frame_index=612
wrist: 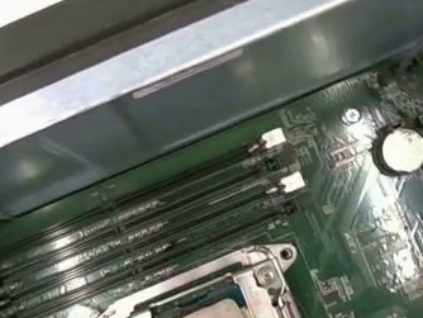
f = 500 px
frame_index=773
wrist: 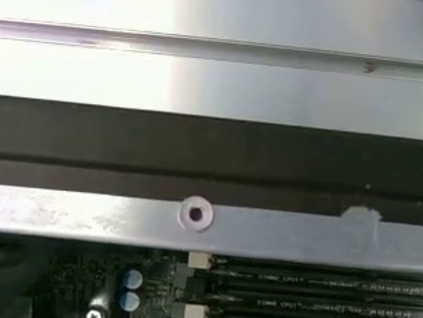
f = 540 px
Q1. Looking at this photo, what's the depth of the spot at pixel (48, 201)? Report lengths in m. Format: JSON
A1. {"value_m": 0.076}

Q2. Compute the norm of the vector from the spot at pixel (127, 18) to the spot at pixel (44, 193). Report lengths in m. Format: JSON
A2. {"value_m": 0.201}

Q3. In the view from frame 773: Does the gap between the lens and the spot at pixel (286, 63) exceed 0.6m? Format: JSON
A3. {"value": false}

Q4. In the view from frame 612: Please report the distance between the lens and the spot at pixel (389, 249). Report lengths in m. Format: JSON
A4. {"value_m": 0.231}

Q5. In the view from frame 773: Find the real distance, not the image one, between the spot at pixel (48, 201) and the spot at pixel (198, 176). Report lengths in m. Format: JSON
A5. {"value_m": 0.021}

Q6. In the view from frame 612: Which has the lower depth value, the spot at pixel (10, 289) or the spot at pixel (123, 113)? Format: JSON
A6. {"value": "spot at pixel (123, 113)"}

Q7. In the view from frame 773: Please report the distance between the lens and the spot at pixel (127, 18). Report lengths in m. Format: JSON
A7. {"value_m": 0.264}

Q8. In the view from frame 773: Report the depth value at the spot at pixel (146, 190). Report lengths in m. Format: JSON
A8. {"value_m": 0.075}

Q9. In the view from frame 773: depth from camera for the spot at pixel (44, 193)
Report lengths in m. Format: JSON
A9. {"value_m": 0.076}

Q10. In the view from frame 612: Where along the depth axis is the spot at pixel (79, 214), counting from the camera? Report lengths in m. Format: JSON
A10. {"value_m": 0.226}

